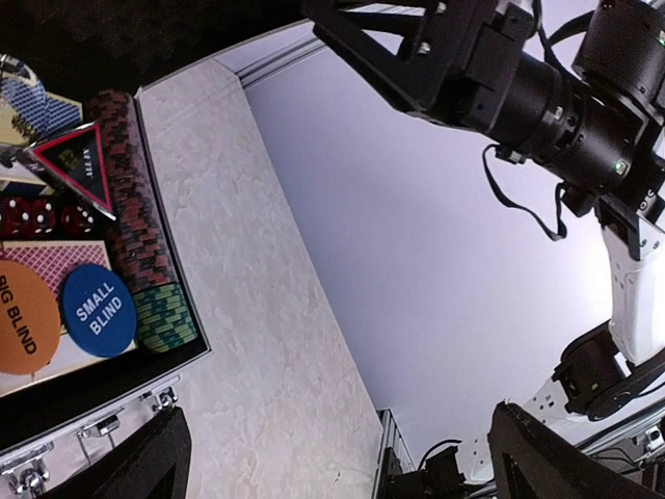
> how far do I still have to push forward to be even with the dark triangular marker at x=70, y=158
Roughly 102 millimeters ahead of the tips.
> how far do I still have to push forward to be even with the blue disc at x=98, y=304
Roughly 68 millimeters ahead of the tips.
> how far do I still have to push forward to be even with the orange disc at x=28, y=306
Roughly 33 millimeters ahead of the tips.
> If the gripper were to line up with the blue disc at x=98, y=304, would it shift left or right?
Should be left.
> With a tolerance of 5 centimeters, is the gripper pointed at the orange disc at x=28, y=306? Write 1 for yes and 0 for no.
0
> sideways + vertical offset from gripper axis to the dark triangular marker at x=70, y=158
To center the dark triangular marker at x=70, y=158 on the tool axis, the gripper moves 142 millimeters left and 62 millimeters up.
